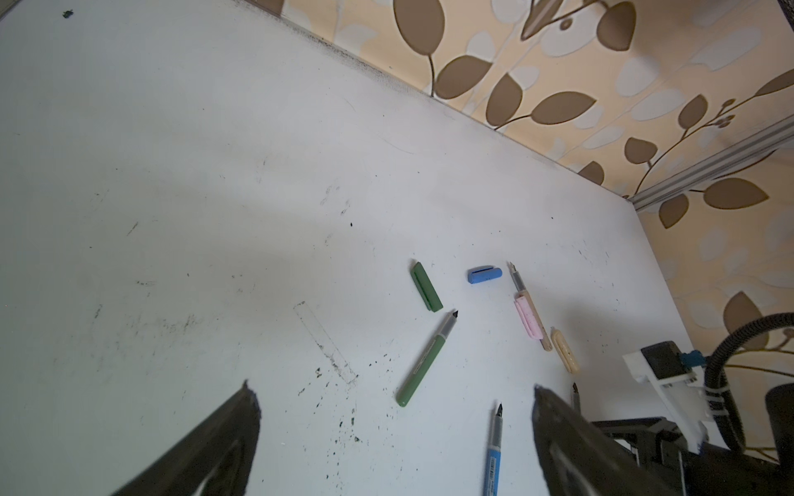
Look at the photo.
(1) Could you tell me how far to the left or right the pink cap located at column 527, row 317 is from the fingers in centimeters?
Solution: 18.8 centimeters to the right
(2) I need the distance from the fingertips to the tan pen located at column 517, row 281. (in centimeters)
Solution: about 36.3 centimeters
(3) distance camera the pink cap located at column 527, row 317
(in centimeters)
Solution: about 38.6 centimeters
